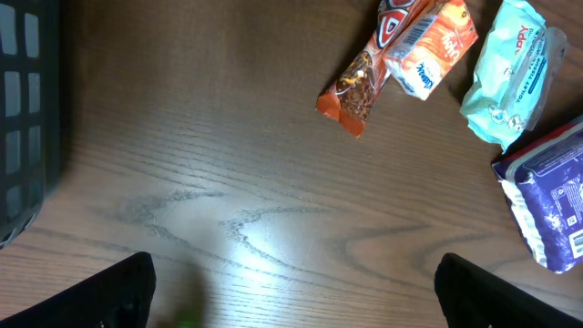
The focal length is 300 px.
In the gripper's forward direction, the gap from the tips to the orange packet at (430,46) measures 18 centimeters.
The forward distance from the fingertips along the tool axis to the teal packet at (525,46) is 20 centimeters.
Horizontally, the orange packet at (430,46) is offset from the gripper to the right.
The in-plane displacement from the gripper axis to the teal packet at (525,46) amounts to 20 centimeters right and 5 centimeters up.
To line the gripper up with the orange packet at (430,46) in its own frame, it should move 11 centimeters right and 5 centimeters up.
